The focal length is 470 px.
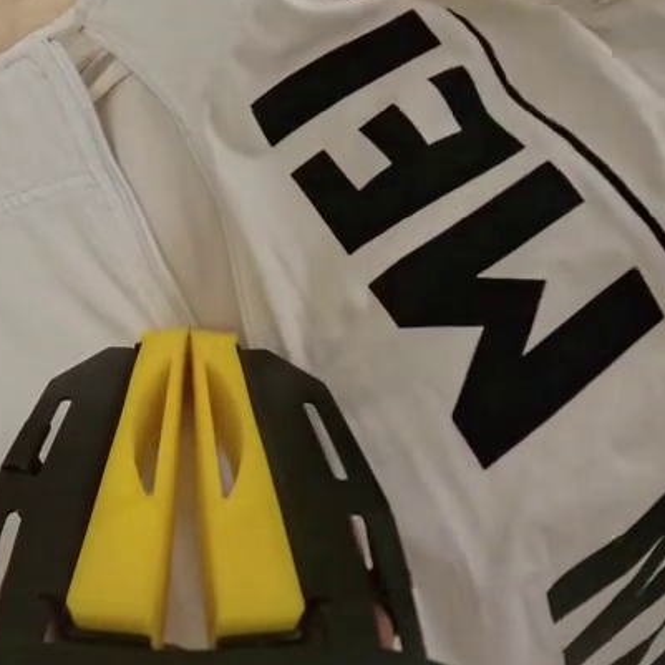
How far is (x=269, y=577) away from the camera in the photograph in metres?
0.065

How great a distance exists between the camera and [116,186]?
0.151 m

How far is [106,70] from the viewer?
6.37 inches

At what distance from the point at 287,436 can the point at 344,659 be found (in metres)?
0.044

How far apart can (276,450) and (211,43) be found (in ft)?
0.510

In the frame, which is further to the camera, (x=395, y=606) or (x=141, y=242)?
(x=141, y=242)

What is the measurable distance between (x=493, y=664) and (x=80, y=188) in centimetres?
20.5

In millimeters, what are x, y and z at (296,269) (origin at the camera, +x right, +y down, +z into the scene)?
(-11, -19, 140)

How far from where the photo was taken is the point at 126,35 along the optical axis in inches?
6.18

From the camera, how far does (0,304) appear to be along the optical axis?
0.132m

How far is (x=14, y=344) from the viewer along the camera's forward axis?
0.128 meters

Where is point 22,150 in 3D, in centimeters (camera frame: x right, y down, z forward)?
(-11.7, -7.4, 14.6)

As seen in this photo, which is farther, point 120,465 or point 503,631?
point 503,631

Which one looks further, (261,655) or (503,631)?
(503,631)

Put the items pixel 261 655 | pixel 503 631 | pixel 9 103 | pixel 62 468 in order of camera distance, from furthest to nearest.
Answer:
pixel 9 103 > pixel 503 631 > pixel 62 468 > pixel 261 655

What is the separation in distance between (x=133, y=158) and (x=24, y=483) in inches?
5.21

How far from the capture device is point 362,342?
133mm

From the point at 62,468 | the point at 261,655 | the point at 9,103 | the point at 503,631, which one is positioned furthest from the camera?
the point at 9,103

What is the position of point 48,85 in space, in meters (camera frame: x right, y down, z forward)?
(-0.108, -0.103, 0.148)

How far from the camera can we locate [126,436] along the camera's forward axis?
8.0 cm

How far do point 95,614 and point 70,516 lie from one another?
0.059 feet

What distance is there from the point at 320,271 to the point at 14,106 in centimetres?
14.3

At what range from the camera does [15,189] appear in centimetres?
14.4
